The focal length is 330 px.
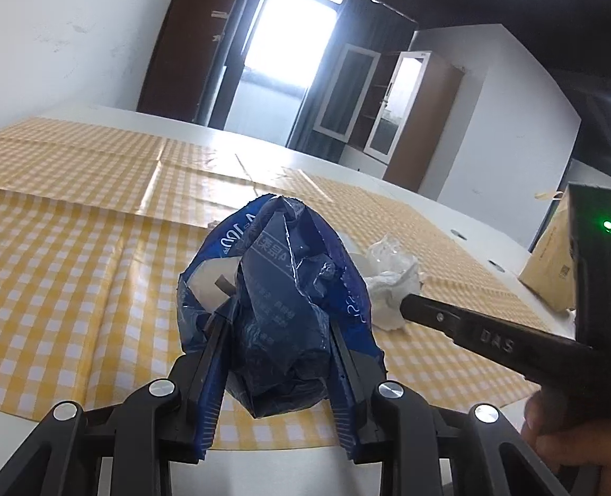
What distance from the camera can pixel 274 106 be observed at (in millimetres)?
3558

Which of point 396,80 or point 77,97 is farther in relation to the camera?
point 396,80

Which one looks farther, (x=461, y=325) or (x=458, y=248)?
(x=458, y=248)

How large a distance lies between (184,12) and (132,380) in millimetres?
2545

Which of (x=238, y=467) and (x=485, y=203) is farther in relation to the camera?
(x=485, y=203)

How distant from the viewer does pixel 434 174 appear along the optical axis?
2.670 metres

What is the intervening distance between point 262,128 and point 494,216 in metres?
2.729

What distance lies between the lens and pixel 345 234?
0.568 meters

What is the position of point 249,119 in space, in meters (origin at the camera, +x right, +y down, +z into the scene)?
(-0.633, -1.502, 3.557)

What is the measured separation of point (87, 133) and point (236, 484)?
0.738 m

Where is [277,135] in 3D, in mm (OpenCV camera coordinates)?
(-312, -1344, 3724)

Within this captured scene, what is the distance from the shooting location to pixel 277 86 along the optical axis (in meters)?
3.452

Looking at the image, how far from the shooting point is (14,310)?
0.160m

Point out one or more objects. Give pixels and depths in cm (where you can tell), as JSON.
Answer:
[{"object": "crumpled blue plastic wrapper", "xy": [282, 303], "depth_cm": 10.4}, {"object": "brown paper bag", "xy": [557, 261]}]

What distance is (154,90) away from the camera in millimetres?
2031

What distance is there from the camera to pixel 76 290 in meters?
0.209

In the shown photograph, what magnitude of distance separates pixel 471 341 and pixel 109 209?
1.177 ft

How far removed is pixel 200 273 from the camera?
0.126m
